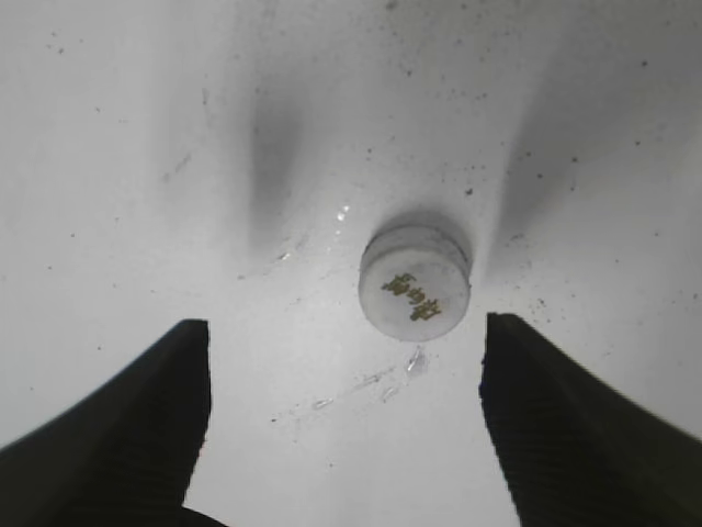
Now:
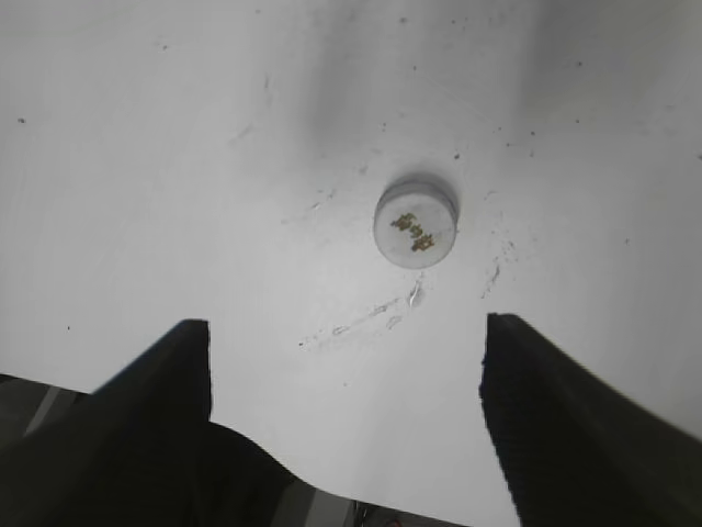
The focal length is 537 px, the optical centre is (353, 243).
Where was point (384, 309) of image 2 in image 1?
[376, 379]
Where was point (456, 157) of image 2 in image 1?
[468, 193]
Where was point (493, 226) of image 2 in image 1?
[517, 280]
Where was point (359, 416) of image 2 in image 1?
[350, 498]
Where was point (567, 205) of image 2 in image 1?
[619, 253]
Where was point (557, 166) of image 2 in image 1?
[607, 202]
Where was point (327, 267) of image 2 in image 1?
[301, 331]
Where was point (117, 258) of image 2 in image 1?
[32, 323]
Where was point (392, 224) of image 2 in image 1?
[383, 287]
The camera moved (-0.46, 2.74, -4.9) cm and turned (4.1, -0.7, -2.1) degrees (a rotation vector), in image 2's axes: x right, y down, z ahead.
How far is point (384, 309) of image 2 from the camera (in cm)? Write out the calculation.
Same point in image 1: (376, 379)
Lens distortion: small
With the camera's turn undone = (376, 379) rotated by (-4.1, 0.7, 2.1) degrees = (377, 422)
Parallax in y = 422 - 309 = 113 px
Pixels from centre = 422 - 243 = 179 px
Depth = (focal length · move down - pixels from centre · move ahead) / parallax = (537 · 2.74 - 179 · (-4.9)) / 113 = (1471.38 - (-877.1)) / 113 = 2348.48 / 113 = 20.8 cm
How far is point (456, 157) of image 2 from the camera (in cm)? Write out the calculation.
Same point in image 1: (468, 193)
Lens distortion: small
With the camera's turn undone = (468, 193) rotated by (-4.1, 0.7, 2.1) degrees = (475, 236)
Parallax in y = 236 - 157 = 79 px
Pixels from centre = 236 - 243 = -7 px
Depth = (focal length · move down - pixels from centre · move ahead) / parallax = (537 · 2.74 - (-7) · (-4.9)) / 79 = (1471.38 - 34.3) / 79 = 1437.08 / 79 = 18.2 cm
